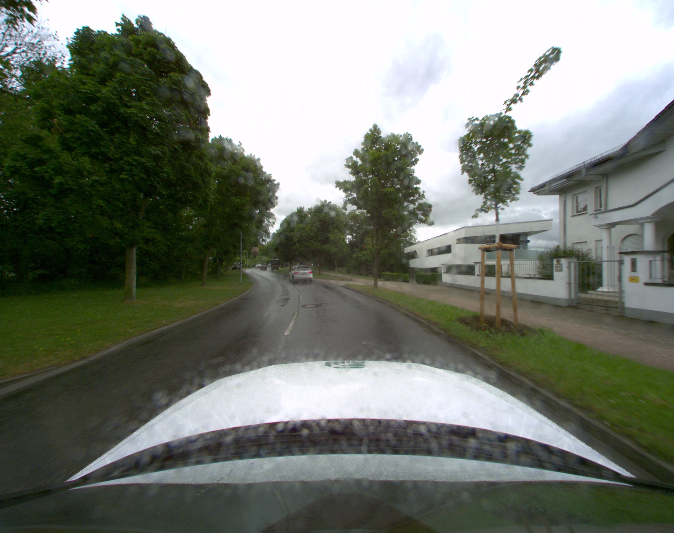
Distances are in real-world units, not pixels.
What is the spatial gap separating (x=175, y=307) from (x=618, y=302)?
13.8 meters

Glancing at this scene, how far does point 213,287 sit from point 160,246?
418 centimetres

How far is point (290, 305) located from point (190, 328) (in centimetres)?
400

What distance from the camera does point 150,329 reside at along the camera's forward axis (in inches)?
246

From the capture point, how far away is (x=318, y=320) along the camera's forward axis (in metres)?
7.22

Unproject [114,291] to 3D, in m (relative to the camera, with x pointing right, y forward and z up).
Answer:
(-11.36, 12.60, -1.31)

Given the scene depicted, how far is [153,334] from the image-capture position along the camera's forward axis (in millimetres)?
5989

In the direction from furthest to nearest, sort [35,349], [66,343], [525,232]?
1. [525,232]
2. [66,343]
3. [35,349]

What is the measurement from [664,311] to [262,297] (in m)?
13.9

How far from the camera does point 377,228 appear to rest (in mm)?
16197

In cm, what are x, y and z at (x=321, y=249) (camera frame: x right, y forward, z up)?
(-287, 3540, 214)

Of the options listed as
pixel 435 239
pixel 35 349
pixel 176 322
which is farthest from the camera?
pixel 435 239

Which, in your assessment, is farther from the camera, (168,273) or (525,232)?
(525,232)

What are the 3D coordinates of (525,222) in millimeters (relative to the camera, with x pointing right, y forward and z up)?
(20650, 28288, 4747)

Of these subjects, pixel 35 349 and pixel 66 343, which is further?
pixel 66 343

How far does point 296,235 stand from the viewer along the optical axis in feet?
123

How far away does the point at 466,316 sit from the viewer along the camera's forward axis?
19.6ft

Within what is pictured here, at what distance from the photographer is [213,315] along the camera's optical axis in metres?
8.63

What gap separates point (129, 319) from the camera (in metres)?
6.89

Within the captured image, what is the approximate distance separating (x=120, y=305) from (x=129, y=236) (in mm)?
2465

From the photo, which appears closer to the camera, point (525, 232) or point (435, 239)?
point (525, 232)

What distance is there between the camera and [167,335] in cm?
590

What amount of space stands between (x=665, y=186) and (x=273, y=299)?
1512cm
